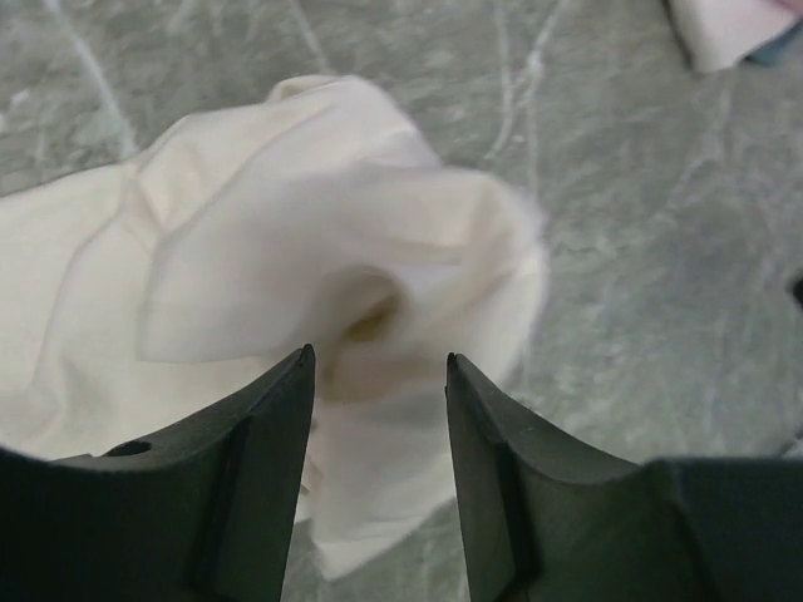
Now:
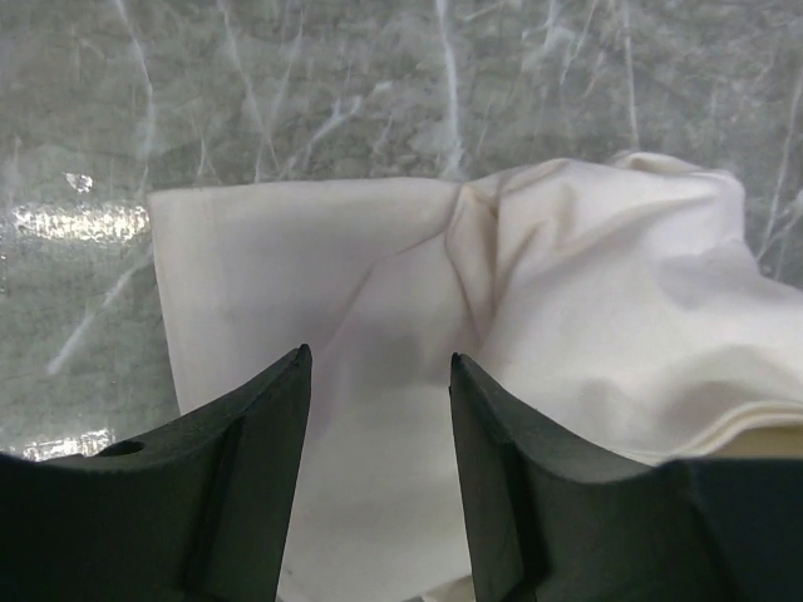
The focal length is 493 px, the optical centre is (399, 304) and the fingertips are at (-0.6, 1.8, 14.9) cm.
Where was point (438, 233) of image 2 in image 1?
[118, 214]
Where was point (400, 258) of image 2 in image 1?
[93, 246]
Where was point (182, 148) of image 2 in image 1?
out of view
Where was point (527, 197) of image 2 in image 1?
[156, 163]
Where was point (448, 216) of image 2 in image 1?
[122, 196]
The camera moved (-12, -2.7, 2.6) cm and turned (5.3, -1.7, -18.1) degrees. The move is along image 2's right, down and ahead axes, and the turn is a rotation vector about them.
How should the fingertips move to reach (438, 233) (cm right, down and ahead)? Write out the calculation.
Match in image 1: (118, 214)
Lens distortion: small
With the camera's turn undone = (118, 214) rotated by (-5.3, 1.7, 18.1) degrees = (175, 183)
Shift in x = 175 - 438 = -263 px
Pixels from centre = 175 - 399 = -224 px
Depth = (focal length · move right - pixels from centre · move ahead) / shift = (493 · (-12) - (-224) · 2.6) / (-263) = (-5916 - (-582.4)) / (-263) = -5333.6 / (-263) = 20.3 cm
Right of the camera = (x - centre x) · depth / focal length = (438 - 399) · 20.3 / 493 = 1.6 cm
Down from the camera = (y - centre y) · depth / focal length = (233 - 304) · 20.3 / 493 = -2.9 cm
Offset = (right, down, depth) - fingertips = (1.6, -2.9, 20.3) - (-0.6, 1.8, 14.9) = (2.2, -4.7, 5.4) cm
Between the fingers? no
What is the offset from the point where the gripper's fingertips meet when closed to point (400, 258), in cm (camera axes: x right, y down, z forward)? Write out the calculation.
Match in image 1: (93, 246)
Lens distortion: small
With the camera's turn undone = (93, 246) rotated by (-5.3, 1.7, 18.1) degrees = (142, 205)
Shift in x = 142 - 400 = -258 px
Pixels from centre = 142 - 399 = -257 px
Depth = (focal length · move right - pixels from centre · move ahead) / shift = (493 · (-12) - (-257) · 2.6) / (-258) = (-5916 - (-668.2)) / (-258) = -5247.8 / (-258) = 20.3 cm
Right of the camera = (x - centre x) · depth / focal length = (400 - 399) · 20.3 / 493 = 0.0 cm
Down from the camera = (y - centre y) · depth / focal length = (258 - 304) · 20.3 / 493 = -1.9 cm
Offset = (right, down, depth) - fingertips = (0.0, -1.9, 20.3) - (-0.6, 1.8, 14.9) = (0.6, -3.7, 5.4) cm
Between the fingers? no
